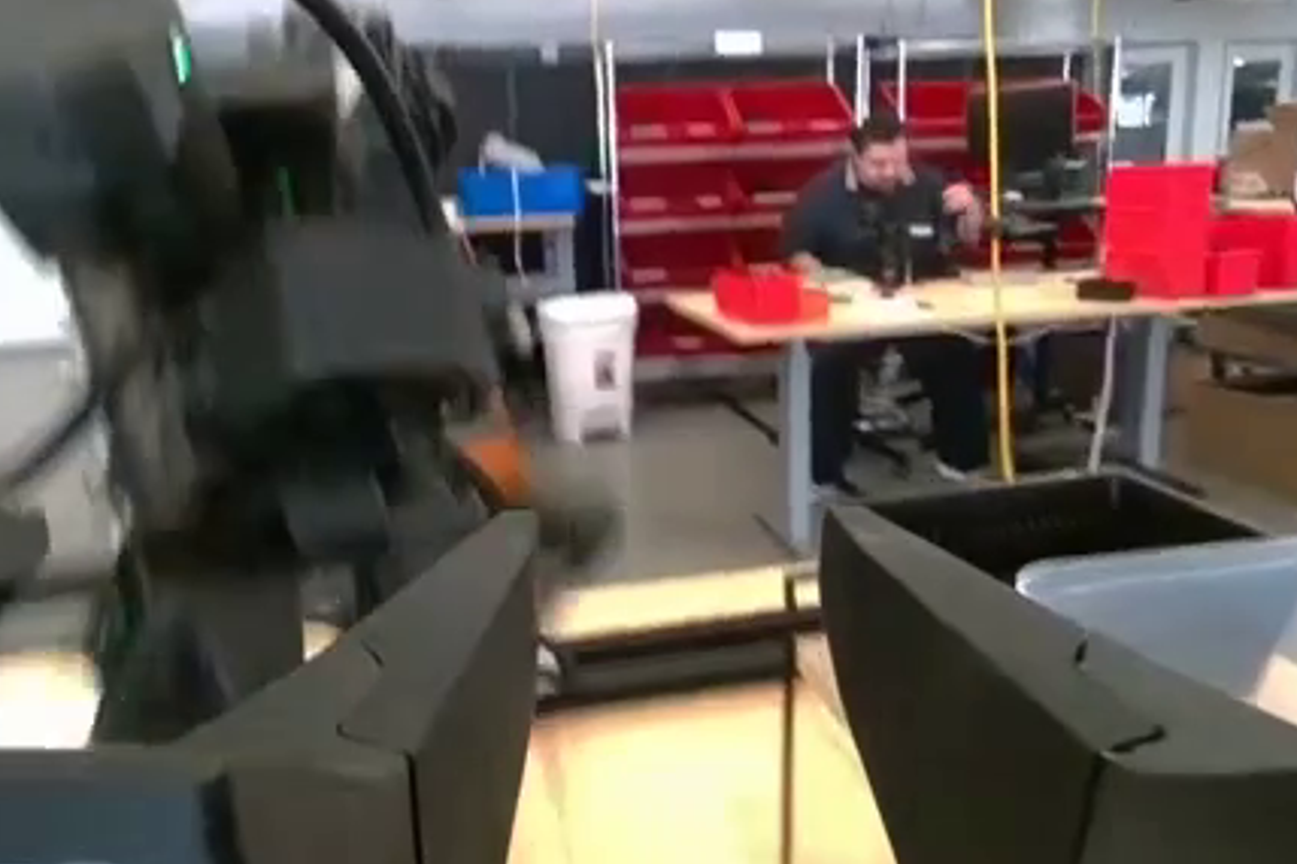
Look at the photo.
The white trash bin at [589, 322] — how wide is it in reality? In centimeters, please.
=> approx. 32.2 cm
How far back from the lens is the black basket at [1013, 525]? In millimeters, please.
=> approx. 457 mm
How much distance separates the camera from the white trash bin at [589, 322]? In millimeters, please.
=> approx. 3811 mm
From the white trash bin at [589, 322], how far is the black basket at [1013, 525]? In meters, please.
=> approx. 3.371 m
